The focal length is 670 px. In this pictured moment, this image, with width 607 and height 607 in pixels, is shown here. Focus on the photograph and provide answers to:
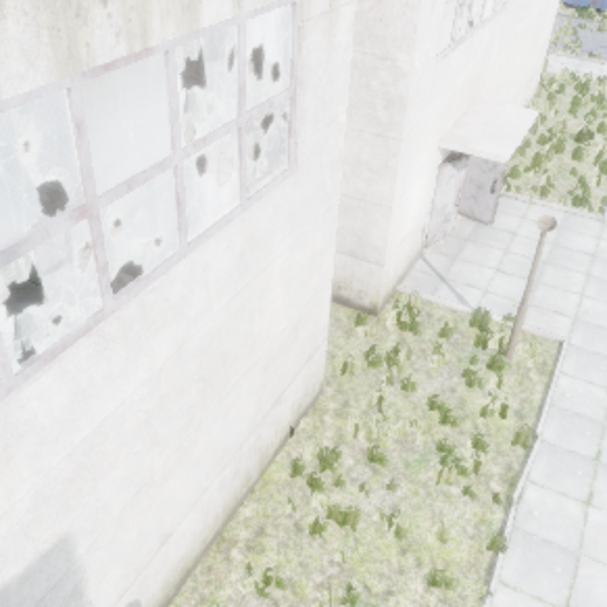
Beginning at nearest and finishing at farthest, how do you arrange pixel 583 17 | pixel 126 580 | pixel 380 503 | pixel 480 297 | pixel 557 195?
pixel 126 580 → pixel 380 503 → pixel 480 297 → pixel 557 195 → pixel 583 17

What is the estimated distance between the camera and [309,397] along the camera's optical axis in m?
11.6

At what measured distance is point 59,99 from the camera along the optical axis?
11.2 meters

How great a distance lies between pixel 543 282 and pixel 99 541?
12.0 m

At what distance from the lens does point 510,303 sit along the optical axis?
1472 cm

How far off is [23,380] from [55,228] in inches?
47.0

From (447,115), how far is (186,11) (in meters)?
9.80

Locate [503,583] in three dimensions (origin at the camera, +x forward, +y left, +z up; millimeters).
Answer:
(9278, -2841, -3944)

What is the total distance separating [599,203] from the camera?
18888 millimetres

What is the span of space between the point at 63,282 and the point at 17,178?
2244 millimetres

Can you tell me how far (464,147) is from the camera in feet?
45.9

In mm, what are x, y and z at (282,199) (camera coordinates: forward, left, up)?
(8126, 236, 1264)

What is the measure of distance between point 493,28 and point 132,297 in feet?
42.4

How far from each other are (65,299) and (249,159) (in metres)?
6.03

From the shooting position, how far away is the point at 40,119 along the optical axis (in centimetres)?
1168

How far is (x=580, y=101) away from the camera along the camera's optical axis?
25137 millimetres

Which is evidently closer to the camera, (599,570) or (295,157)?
(295,157)

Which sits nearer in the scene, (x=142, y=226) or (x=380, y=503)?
(x=380, y=503)

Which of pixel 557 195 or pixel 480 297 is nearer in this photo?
pixel 480 297

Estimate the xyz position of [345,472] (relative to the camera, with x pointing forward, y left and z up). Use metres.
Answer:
(10.75, -0.70, -2.73)

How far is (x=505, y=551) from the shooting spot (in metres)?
9.68

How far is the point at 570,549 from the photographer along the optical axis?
974 centimetres

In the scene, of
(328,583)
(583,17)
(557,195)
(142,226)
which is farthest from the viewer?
(583,17)
